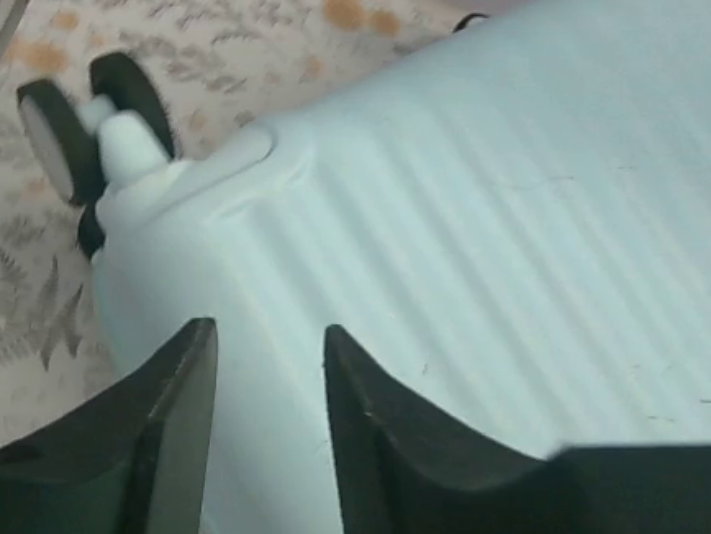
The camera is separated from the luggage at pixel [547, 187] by 27.2 centimetres.
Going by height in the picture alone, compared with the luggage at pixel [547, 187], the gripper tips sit lower.
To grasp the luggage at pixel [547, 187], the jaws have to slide right.
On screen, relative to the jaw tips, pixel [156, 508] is lower.
